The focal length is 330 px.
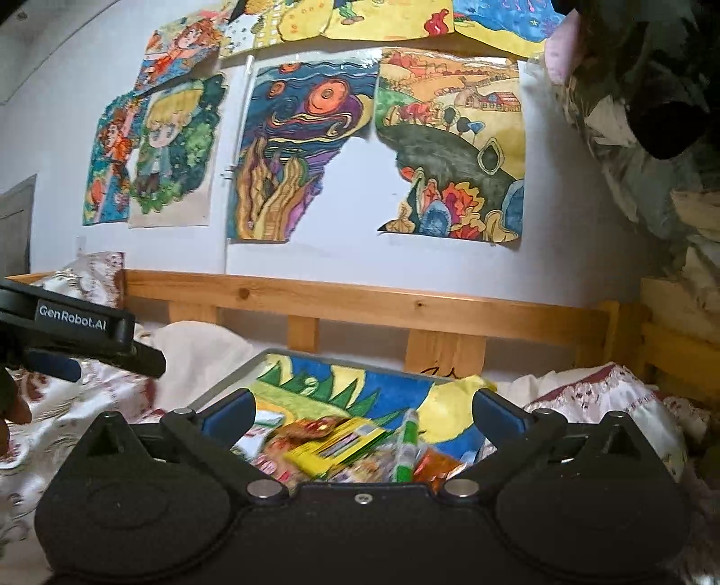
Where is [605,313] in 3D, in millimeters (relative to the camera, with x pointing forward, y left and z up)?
(420, -368, -2)

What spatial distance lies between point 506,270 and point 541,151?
214 mm

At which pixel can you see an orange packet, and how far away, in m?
(434, 465), 0.275 m

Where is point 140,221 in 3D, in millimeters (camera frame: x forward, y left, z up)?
(617, 503, 204)

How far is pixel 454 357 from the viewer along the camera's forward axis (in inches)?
18.61

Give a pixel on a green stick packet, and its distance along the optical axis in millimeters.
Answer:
(407,445), 300 millimeters

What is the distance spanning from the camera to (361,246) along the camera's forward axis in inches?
21.35

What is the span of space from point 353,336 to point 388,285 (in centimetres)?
10.3

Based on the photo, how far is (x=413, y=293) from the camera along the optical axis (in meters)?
0.473

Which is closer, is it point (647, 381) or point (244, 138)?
point (647, 381)

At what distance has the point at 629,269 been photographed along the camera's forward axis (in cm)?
44.4

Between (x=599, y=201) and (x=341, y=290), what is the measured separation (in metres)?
0.457

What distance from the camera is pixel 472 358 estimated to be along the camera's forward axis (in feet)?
1.534

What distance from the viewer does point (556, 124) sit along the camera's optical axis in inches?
17.32

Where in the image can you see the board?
(383,386)

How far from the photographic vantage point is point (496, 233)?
0.497 metres

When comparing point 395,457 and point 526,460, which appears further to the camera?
point 395,457

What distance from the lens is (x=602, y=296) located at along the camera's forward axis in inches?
18.32

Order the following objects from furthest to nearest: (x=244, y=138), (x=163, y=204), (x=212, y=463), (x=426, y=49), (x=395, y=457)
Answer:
(x=163, y=204)
(x=244, y=138)
(x=426, y=49)
(x=395, y=457)
(x=212, y=463)

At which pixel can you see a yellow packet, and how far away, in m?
(333, 450), 0.300 m

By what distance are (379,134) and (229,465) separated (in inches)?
21.82
